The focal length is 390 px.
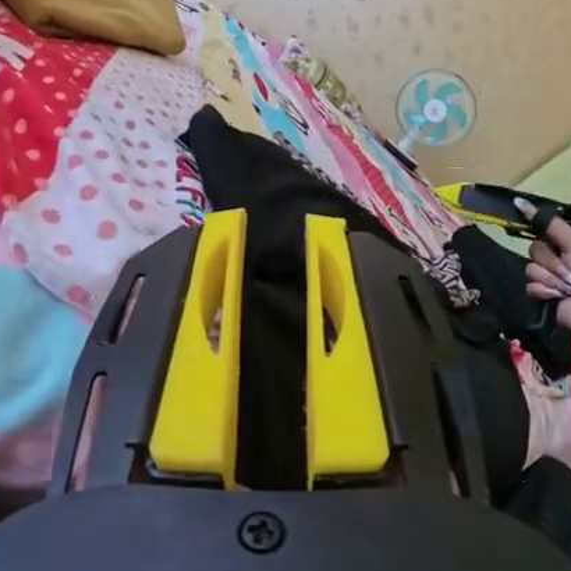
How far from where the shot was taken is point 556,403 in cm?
68.3

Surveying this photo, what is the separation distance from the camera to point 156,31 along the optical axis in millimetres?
440

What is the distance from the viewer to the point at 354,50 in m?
1.664

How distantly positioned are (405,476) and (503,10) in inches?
95.71

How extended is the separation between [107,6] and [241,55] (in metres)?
0.634

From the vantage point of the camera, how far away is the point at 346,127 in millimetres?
1372

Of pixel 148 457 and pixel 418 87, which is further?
pixel 418 87

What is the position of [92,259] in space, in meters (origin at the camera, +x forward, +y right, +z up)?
(0.163, -0.086, 0.010)

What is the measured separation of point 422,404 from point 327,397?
0.73 inches

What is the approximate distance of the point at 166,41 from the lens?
0.463 metres

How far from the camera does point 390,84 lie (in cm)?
182.2

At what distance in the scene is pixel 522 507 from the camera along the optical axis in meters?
0.479

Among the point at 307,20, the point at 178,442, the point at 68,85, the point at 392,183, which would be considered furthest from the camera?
the point at 307,20

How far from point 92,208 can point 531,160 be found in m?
2.958

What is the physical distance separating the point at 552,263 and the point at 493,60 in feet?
7.050

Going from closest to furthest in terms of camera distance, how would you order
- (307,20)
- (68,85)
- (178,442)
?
1. (178,442)
2. (68,85)
3. (307,20)

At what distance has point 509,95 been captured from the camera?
6.485 feet

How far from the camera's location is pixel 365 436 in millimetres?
70

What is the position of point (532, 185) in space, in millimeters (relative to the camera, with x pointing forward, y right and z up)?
(2343, 1715, 634)

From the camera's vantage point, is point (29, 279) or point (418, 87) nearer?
point (29, 279)

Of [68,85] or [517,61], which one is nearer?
[68,85]

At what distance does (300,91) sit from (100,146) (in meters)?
1.242

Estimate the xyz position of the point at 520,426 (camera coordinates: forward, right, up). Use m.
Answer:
(0.464, 0.312, -0.199)
